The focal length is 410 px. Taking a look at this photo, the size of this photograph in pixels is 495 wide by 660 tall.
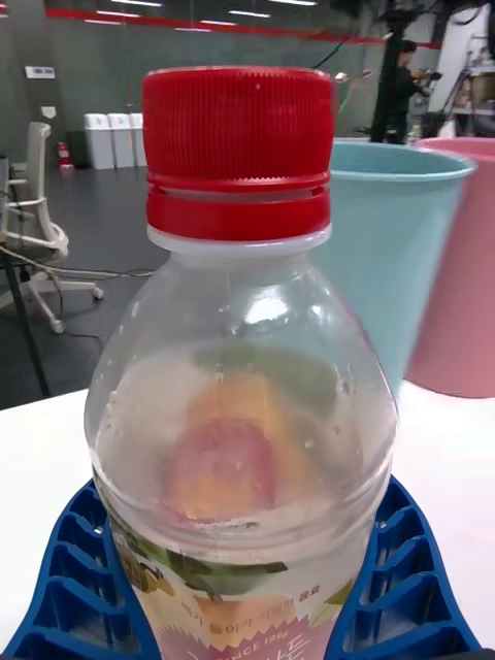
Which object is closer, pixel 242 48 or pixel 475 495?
pixel 475 495

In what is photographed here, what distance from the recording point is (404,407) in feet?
1.279

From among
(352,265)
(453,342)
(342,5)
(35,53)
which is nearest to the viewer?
(352,265)

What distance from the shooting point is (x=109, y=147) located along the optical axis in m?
5.616

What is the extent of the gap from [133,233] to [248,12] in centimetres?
456.0

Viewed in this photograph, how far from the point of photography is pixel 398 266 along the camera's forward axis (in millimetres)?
262

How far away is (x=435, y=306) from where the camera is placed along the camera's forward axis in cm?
37.2

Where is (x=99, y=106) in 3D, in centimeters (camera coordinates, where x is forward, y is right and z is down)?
(566.7, -206.1, -319.7)

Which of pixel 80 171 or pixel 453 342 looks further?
pixel 80 171

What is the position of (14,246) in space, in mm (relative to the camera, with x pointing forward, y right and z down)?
(1746, -1002, -374)

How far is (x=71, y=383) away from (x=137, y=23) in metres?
5.890

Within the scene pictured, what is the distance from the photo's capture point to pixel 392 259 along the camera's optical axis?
0.258 meters

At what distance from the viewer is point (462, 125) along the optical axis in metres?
6.154

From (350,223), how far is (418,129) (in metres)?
7.052

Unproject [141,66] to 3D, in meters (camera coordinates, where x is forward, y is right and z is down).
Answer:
(5.666, -1.465, -3.768)

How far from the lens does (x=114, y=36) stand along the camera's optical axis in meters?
5.434

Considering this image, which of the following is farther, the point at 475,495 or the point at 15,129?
the point at 15,129

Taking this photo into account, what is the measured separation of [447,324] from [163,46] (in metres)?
6.794

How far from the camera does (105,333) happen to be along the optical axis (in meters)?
2.007

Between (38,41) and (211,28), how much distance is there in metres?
2.353

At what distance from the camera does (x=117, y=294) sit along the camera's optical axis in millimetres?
2419

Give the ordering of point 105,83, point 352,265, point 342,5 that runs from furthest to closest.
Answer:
point 105,83 → point 342,5 → point 352,265

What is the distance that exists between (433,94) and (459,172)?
765.2 centimetres
